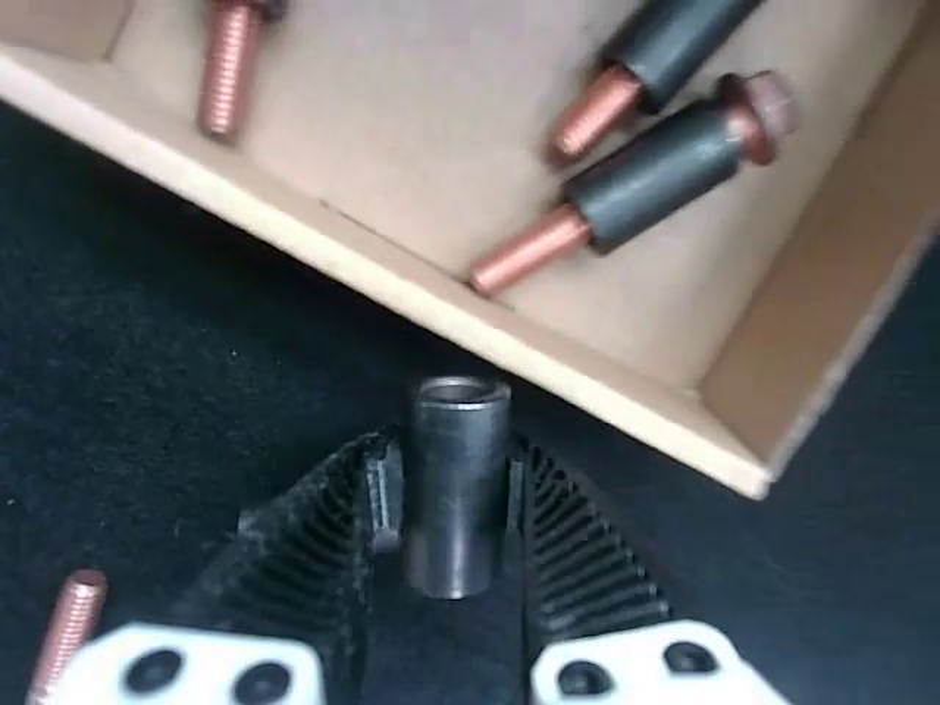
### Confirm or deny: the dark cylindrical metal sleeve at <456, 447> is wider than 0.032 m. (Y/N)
N

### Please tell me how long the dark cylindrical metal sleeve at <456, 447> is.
0.040 m

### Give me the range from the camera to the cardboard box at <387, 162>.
0.149 m

